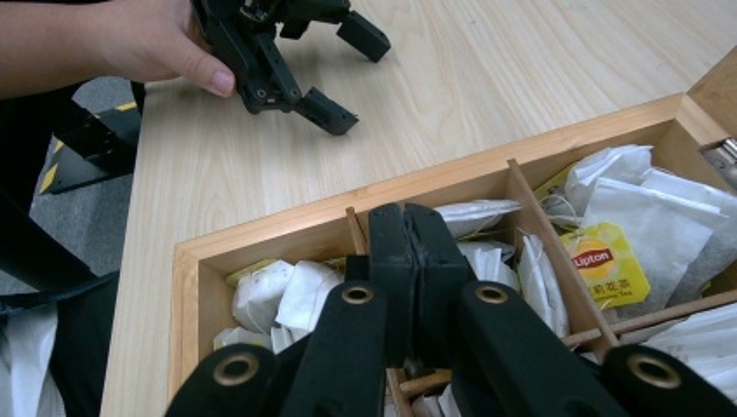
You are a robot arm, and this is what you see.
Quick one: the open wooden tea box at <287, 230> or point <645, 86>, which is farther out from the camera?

point <645, 86>

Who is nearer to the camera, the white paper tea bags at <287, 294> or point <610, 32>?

white paper tea bags at <287, 294>

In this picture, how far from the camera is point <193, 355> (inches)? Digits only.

5.4

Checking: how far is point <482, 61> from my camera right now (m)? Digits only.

0.293

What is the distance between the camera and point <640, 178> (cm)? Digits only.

14.6

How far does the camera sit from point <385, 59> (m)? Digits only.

0.315

